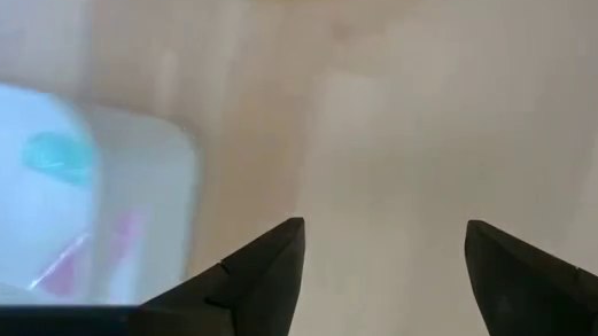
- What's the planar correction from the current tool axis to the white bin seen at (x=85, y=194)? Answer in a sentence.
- It's 6.5 inches left and 1.1 inches down in the gripper's frame.
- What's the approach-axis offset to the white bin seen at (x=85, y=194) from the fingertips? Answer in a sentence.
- That'd be 3.9 inches.
